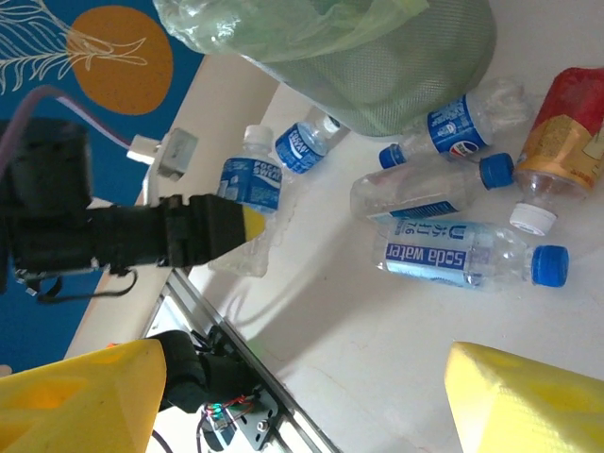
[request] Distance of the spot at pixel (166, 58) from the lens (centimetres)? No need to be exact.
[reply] Close to 62 centimetres.
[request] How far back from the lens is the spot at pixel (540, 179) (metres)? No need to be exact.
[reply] Looks like 0.29 metres.
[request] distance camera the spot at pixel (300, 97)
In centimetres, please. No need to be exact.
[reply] Roughly 64 centimetres from the viewpoint.
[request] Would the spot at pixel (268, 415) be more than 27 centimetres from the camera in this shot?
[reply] yep
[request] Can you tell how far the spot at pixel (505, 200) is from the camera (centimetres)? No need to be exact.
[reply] Roughly 35 centimetres from the viewpoint.
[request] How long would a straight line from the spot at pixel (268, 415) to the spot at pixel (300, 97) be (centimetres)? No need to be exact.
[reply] Around 49 centimetres.
